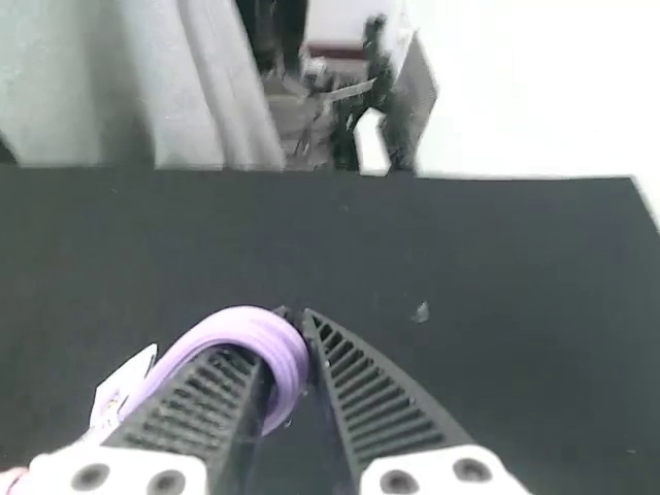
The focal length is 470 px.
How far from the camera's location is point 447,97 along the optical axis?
3.662ft

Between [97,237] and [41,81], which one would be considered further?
[41,81]

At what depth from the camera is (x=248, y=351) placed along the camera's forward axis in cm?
11.8

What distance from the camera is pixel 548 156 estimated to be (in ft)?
2.459

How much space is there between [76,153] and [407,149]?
35.96 inches

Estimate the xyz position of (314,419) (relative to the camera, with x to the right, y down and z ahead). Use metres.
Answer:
(-0.008, 0.140, 0.370)

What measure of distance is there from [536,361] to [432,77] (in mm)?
939

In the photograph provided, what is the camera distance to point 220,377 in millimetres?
107

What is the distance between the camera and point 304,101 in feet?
5.392

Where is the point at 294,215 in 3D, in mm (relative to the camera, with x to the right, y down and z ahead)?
(-31, -29, 482)

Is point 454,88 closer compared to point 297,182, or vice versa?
point 297,182

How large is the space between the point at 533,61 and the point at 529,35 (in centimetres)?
4.8

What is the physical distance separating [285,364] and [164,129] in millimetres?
626

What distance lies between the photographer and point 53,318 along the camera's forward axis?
400mm

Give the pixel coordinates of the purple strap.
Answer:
(249, 345)

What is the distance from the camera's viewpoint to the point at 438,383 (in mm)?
396

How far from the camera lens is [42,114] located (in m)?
0.582

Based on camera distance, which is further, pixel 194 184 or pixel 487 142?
pixel 487 142
